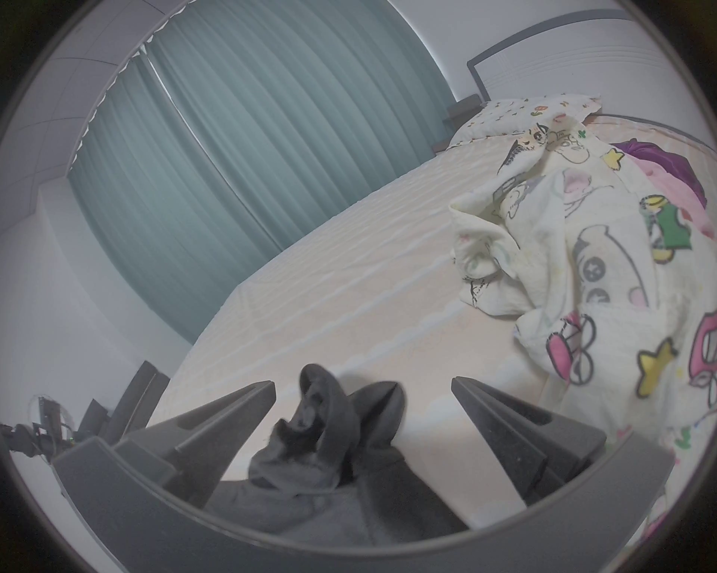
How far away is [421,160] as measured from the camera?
1.222 metres

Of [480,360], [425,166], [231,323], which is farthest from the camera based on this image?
[425,166]

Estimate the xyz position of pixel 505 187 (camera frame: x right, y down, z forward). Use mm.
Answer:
(103, -69, 105)

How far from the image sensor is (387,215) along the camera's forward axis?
494 mm

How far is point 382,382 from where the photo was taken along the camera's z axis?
138mm

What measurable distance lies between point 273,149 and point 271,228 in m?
0.554

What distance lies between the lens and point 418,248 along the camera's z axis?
28.3 cm

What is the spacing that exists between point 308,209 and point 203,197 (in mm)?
813

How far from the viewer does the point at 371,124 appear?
41.09 inches

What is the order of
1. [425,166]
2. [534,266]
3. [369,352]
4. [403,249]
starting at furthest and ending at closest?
1. [425,166]
2. [403,249]
3. [369,352]
4. [534,266]

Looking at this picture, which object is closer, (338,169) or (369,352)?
(369,352)

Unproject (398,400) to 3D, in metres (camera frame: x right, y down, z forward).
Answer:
(0.029, 0.081, 0.125)

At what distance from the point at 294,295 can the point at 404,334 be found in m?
0.298

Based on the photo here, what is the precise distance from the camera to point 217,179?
41.92 inches

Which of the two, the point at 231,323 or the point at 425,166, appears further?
the point at 425,166

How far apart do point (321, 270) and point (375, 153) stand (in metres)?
1.135

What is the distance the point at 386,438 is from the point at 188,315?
230.2 centimetres

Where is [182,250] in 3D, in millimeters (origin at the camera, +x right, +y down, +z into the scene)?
(-1480, -310, 1265)

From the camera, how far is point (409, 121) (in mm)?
1064

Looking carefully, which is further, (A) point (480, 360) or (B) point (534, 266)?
(A) point (480, 360)

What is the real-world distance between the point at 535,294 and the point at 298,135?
4.726 feet

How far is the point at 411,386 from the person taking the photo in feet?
0.451

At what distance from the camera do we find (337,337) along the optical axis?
0.759ft
